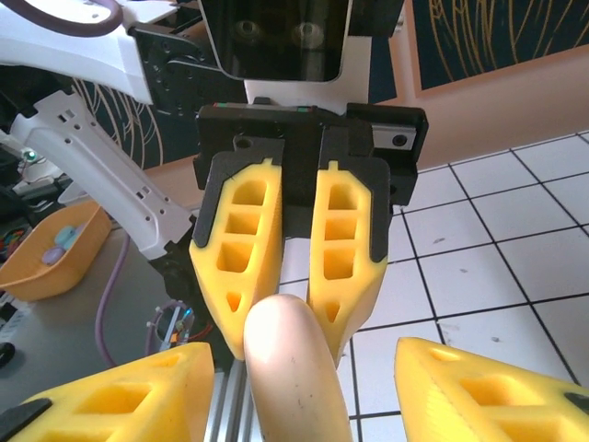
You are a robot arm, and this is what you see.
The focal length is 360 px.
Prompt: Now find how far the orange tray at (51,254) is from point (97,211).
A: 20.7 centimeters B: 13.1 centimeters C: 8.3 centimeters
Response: B

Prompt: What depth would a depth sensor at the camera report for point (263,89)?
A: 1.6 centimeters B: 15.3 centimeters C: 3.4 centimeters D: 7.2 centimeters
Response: B

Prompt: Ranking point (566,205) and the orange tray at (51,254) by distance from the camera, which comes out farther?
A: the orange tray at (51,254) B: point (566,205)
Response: A

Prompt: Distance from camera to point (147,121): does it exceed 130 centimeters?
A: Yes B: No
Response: B

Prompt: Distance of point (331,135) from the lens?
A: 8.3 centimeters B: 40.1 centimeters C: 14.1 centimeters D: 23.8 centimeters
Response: C

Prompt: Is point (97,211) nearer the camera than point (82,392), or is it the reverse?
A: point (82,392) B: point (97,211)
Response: A

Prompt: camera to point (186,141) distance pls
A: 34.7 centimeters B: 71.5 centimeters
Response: B

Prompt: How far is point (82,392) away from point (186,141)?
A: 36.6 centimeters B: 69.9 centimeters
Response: B

